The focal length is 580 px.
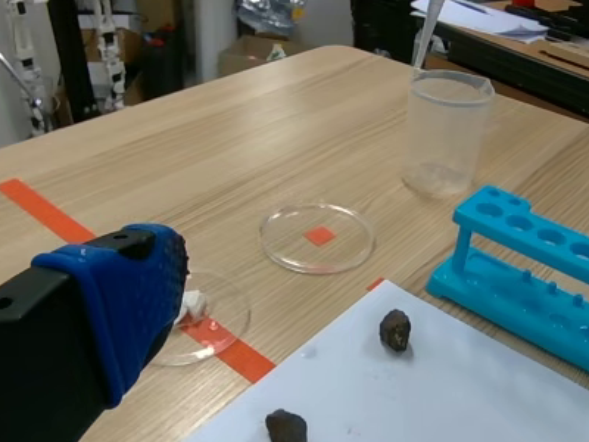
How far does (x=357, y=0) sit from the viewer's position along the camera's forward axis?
7.765 feet

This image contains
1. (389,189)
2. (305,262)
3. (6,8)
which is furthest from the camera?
(6,8)

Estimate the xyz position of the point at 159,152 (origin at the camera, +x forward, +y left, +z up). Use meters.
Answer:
(0.688, 0.153, 0.078)

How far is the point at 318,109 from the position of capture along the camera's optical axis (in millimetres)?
811

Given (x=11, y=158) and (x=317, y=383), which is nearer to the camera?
(x=317, y=383)

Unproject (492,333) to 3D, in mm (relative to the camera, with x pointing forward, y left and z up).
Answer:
(441, -156, -89)

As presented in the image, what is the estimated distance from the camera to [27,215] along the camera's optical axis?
57.1 cm

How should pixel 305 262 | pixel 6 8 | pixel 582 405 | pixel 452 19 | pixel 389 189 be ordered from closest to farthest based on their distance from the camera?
pixel 582 405, pixel 305 262, pixel 389 189, pixel 452 19, pixel 6 8

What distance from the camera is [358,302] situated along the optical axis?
0.47 meters

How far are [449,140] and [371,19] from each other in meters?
1.97

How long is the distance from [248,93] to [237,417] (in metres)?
0.57

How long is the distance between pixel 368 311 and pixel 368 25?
7.054ft

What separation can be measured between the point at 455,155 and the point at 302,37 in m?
2.10

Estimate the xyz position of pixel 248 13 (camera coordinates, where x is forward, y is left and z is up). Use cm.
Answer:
(220.0, 16.6, 76.3)

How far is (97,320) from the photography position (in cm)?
9.4

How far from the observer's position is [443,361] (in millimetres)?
416

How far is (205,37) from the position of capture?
2.17 m

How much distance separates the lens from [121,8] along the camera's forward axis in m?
2.16

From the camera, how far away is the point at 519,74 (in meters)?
1.09

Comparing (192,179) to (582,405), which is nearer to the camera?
(582,405)

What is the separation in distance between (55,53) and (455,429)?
1996 mm

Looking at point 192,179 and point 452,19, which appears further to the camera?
point 452,19

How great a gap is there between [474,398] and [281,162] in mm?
373
